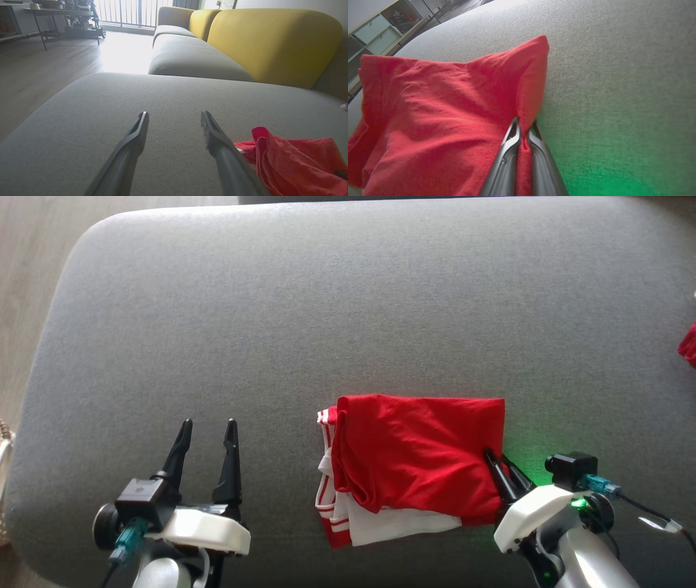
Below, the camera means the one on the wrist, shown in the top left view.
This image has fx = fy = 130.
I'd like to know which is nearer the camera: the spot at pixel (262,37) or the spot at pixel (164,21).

The spot at pixel (262,37).

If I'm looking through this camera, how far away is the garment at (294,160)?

Around 18.5 cm.

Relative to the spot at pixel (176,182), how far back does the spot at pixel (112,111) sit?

Around 9.5 cm.

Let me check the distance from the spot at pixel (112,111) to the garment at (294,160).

Around 32.3 cm.

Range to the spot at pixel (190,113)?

Around 29.0 cm.

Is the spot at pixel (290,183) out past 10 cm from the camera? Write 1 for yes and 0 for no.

1

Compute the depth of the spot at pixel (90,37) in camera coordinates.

Around 235.4 cm.

